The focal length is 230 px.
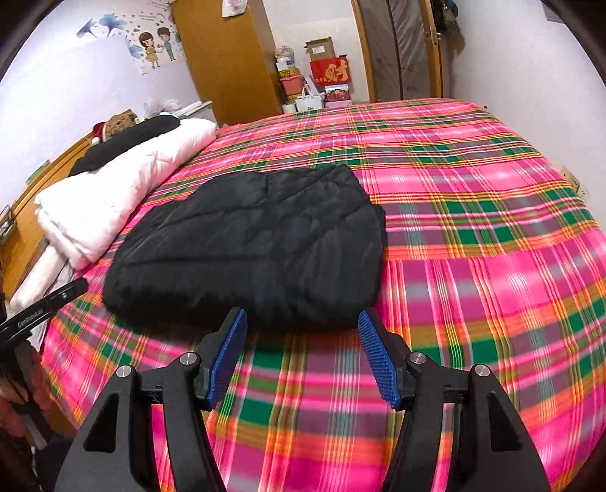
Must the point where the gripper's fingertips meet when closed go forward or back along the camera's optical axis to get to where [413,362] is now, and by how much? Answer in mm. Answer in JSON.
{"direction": "back", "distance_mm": 55}

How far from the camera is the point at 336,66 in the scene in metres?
1.835

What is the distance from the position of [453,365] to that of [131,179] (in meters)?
0.990

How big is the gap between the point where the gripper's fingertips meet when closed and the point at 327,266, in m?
0.114

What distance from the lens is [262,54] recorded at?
5.104 feet

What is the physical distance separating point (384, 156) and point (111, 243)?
0.889 meters

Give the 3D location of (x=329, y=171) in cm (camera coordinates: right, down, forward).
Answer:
(4.4, -12.8, 34.6)

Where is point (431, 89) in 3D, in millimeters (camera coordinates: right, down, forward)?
(1617, -2047, 2019)

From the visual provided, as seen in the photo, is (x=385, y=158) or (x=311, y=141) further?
(x=311, y=141)

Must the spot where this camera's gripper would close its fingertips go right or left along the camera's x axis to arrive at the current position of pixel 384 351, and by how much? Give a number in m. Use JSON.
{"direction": "right", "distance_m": 0.032}

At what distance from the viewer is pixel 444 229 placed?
1.109 ft

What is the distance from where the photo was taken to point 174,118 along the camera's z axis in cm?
86.5

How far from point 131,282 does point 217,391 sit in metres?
0.321

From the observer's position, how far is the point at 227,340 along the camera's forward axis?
0.092 metres

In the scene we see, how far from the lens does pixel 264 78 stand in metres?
1.754

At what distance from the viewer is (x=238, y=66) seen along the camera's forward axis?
164.3 cm

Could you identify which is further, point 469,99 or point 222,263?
point 469,99

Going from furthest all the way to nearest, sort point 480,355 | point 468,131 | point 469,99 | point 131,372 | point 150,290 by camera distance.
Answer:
1. point 469,99
2. point 468,131
3. point 150,290
4. point 480,355
5. point 131,372

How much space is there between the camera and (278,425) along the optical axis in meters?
0.208

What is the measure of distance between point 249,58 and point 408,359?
2467 mm

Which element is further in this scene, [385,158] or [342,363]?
[385,158]

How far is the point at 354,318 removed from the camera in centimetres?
22.8

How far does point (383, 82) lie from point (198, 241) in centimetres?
302.3

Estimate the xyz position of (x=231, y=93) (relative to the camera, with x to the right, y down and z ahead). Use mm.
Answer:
(-705, -1615, 1867)

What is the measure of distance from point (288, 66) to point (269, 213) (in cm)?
249.3

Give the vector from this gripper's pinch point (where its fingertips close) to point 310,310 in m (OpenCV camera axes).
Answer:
(0.008, 0.021, 0.102)

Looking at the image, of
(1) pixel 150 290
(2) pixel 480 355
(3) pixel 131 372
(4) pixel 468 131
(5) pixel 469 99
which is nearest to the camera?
(3) pixel 131 372
